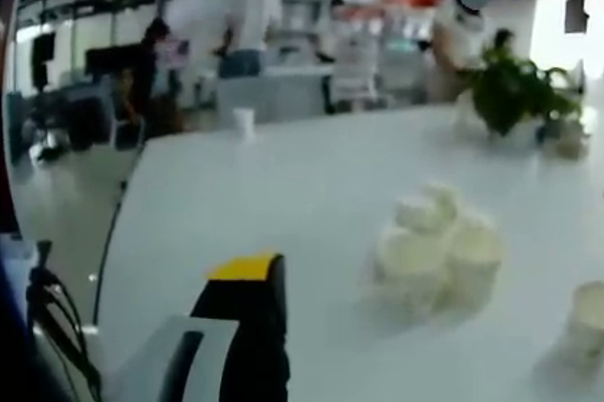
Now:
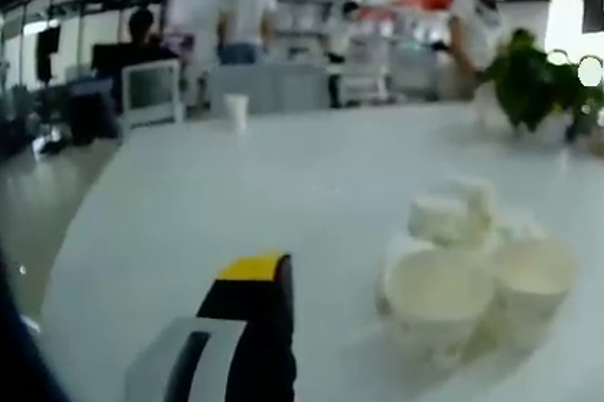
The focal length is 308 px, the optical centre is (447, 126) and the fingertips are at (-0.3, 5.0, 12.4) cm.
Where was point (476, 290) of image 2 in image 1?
[439, 259]
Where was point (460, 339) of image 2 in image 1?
[431, 292]
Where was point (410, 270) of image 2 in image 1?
[397, 247]
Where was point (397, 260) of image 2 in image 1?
[389, 241]
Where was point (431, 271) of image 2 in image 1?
[410, 248]
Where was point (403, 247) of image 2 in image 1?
[392, 231]
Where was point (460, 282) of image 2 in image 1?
[432, 256]
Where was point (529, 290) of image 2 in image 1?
[473, 260]
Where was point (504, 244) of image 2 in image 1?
[463, 230]
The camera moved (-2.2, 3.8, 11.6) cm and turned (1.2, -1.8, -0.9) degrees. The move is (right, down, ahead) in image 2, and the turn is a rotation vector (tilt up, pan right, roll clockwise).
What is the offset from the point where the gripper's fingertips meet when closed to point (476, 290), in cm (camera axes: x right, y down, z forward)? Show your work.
Same point in image 1: (439, 259)
Lens distortion: too large to triangulate
Depth: about 17.9 cm
Right of the camera: about 1.9 cm
Down from the camera: about 10.7 cm
Offset = (right, down, depth) - fingertips = (1.9, 10.7, 17.9) - (-0.3, 5.0, 12.4) = (2.2, 5.7, 5.5) cm
Between the fingers? no
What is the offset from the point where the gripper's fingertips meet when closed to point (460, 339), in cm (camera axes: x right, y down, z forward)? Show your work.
Same point in image 1: (431, 292)
Lens distortion: too large to triangulate
Depth: about 16.6 cm
Right of the camera: about 0.9 cm
Down from the camera: about 14.0 cm
Offset = (right, down, depth) - fingertips = (0.9, 14.0, 16.6) - (-0.3, 5.0, 12.4) = (1.2, 9.0, 4.2) cm
Between the fingers? no
